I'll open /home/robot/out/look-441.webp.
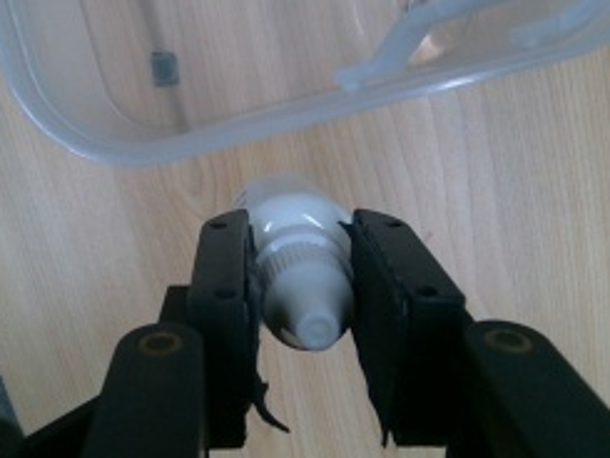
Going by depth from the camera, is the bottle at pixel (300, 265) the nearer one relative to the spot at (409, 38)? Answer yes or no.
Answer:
yes
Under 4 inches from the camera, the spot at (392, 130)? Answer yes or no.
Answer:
no
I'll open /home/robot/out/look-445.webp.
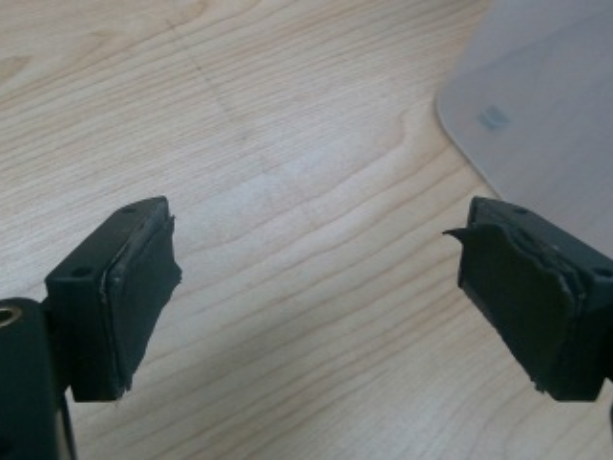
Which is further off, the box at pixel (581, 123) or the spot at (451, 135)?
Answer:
the spot at (451, 135)
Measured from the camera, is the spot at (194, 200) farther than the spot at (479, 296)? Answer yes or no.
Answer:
yes
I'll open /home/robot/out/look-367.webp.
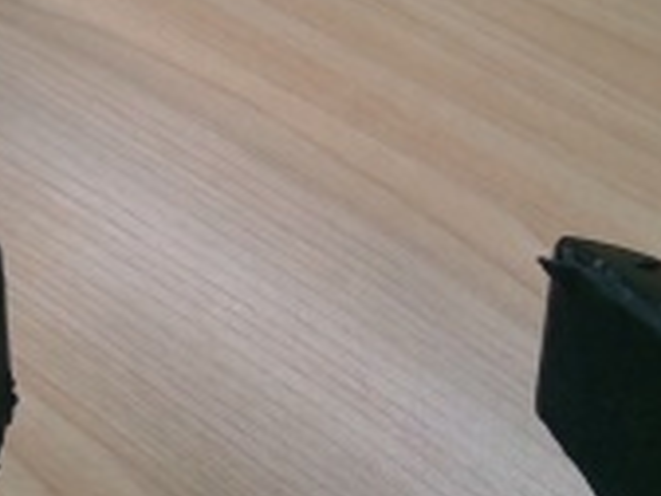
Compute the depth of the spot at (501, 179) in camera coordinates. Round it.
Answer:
8 inches
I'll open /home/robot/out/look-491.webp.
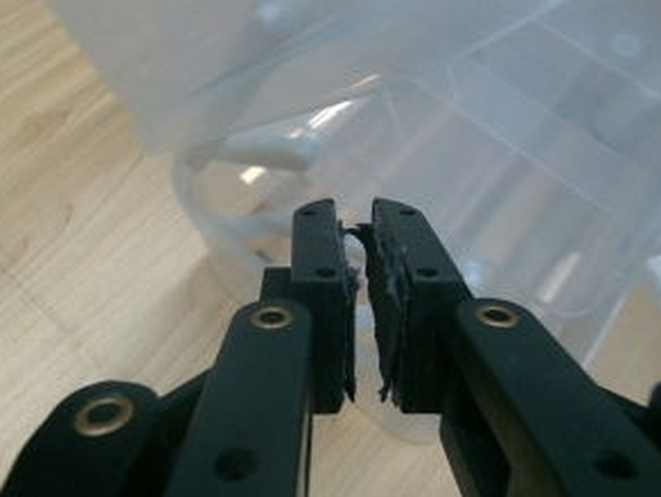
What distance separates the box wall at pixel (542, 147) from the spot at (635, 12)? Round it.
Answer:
7 inches
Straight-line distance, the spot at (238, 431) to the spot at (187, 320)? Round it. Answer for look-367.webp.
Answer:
1 inch
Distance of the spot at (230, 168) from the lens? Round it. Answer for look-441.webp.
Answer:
10 inches
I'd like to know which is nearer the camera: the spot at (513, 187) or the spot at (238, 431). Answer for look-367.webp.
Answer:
the spot at (238, 431)
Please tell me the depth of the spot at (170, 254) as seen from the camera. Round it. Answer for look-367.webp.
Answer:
7 inches
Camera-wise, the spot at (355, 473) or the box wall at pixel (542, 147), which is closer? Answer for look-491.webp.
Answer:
the spot at (355, 473)
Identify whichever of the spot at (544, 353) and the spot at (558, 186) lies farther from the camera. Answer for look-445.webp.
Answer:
the spot at (558, 186)
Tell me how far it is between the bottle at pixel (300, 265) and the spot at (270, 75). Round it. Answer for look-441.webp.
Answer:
7 inches
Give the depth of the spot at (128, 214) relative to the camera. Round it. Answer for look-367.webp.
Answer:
8 inches
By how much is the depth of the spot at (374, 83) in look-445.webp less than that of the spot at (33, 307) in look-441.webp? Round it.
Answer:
2 inches
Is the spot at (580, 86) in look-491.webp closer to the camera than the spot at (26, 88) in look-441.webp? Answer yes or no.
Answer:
no
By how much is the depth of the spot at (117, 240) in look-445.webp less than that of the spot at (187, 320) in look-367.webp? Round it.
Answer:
4 inches
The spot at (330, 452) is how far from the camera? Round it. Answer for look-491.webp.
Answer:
10 inches
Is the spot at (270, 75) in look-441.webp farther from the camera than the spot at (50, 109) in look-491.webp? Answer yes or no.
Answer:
no
